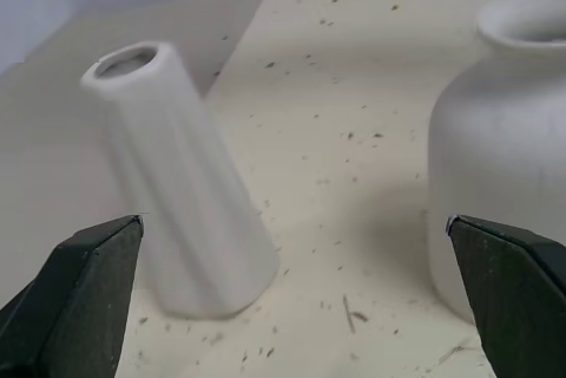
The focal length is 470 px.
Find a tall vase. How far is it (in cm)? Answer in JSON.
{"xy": [209, 260], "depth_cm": 21.5}
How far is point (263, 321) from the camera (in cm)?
22.1
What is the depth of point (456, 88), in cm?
16.4
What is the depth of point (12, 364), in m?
0.058
